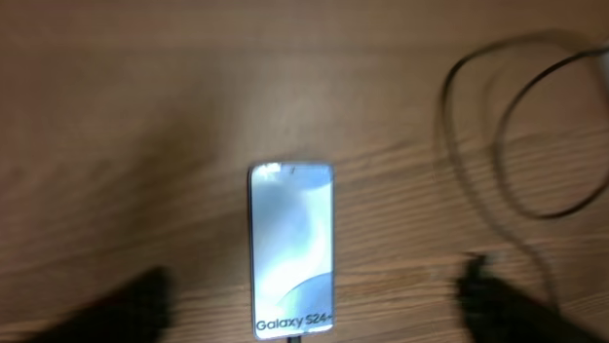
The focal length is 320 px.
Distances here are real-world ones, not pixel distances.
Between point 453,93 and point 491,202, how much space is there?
0.12 m

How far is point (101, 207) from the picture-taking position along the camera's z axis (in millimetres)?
257

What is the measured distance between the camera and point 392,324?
0.32 meters

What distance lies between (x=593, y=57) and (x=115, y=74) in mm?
490

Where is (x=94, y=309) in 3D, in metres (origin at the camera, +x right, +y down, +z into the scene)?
(-0.042, 0.028, 0.064)

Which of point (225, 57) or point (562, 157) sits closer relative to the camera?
point (225, 57)

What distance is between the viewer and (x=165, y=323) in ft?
0.29

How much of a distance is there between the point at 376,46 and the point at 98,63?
23.7 centimetres

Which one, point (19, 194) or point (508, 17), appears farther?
point (508, 17)

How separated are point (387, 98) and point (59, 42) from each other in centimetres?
27.6

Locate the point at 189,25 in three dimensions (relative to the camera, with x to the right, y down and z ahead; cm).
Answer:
(-9.5, -12.0, 26.1)

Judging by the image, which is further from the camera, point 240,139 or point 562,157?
point 562,157

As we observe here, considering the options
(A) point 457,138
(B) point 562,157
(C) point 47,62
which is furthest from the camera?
(B) point 562,157

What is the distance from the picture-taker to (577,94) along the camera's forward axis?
350 mm

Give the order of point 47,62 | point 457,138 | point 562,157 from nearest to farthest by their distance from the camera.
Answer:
point 47,62 → point 457,138 → point 562,157

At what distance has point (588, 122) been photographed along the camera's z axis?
1.168 feet

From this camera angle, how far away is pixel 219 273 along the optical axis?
28.1 centimetres

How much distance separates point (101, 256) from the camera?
0.853 ft

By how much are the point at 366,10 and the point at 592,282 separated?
0.41 m

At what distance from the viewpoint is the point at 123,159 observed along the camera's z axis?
10.16 inches

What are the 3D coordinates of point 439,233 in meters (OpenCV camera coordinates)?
(0.140, 0.064, 0.326)

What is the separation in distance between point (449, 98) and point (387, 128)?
0.07m

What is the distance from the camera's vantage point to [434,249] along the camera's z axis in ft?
1.07
